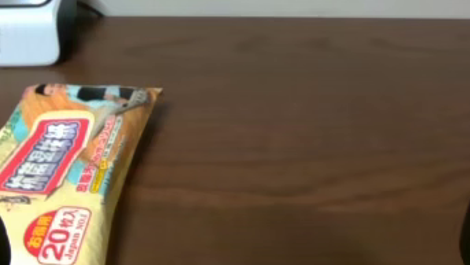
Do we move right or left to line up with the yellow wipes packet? My answer: left.
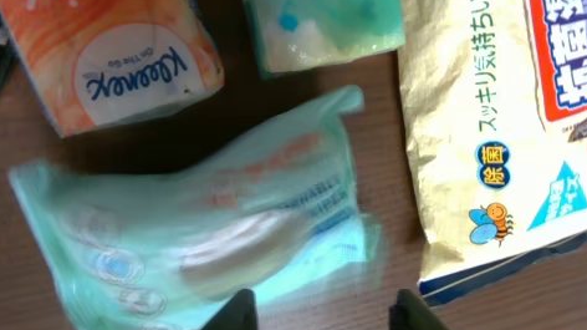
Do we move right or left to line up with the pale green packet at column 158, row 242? My answer: left.
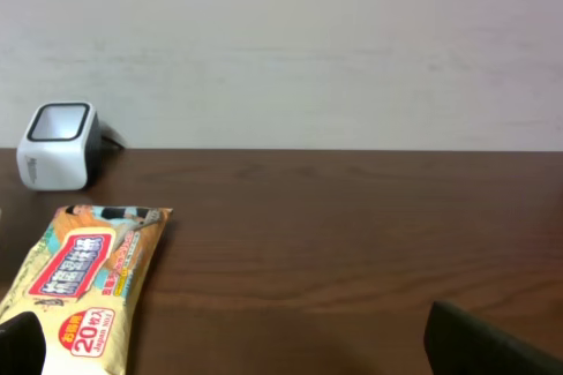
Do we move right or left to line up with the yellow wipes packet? My answer: left.
